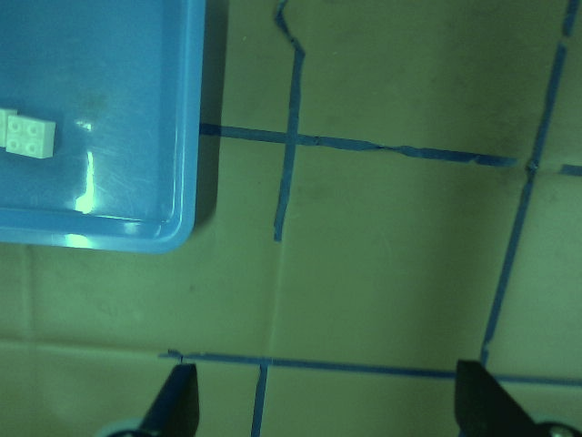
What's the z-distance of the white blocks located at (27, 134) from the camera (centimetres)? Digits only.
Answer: 37.1
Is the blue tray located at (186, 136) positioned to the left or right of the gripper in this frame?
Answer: left
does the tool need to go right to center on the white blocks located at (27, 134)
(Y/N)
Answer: N
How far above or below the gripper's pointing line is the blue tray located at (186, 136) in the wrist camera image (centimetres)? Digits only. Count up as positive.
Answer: 10.5
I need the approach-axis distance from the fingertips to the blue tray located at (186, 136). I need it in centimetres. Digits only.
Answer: 21.8
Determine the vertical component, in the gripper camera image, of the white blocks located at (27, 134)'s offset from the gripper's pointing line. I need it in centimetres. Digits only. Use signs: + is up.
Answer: 10.8
